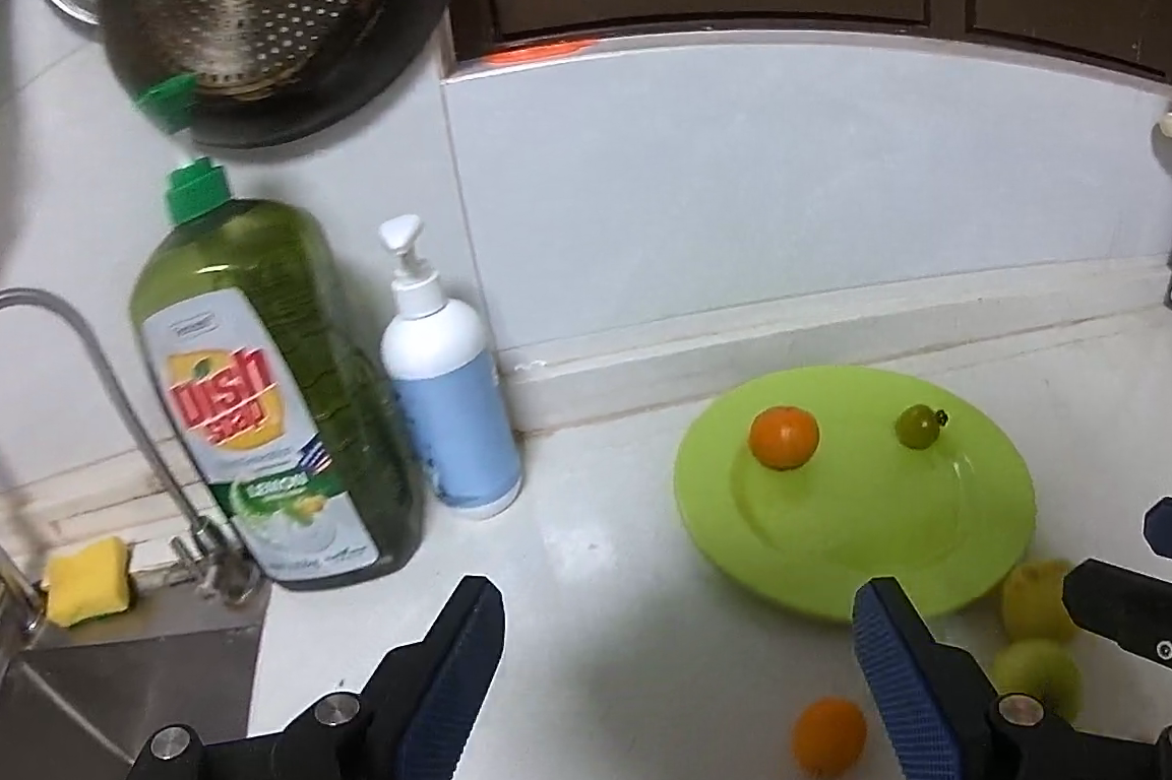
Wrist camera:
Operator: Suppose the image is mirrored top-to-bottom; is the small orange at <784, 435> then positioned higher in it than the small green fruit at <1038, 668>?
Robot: No.
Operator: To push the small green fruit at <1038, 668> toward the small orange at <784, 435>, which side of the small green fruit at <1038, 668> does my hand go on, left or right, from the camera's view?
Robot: Right.
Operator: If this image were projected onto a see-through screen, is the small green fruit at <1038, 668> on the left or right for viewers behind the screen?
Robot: Left.
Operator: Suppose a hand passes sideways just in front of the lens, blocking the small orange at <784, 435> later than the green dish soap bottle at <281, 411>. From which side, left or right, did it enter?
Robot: Left.
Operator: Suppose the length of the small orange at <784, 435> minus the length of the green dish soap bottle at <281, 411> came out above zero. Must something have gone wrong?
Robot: Yes.
